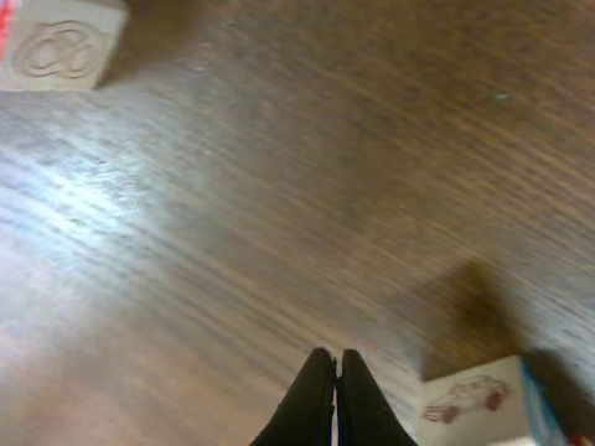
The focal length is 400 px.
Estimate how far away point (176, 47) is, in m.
0.113
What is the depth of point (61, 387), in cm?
17.4
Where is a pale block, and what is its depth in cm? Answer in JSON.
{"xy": [62, 35], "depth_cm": 10.1}
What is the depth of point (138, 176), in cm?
12.9
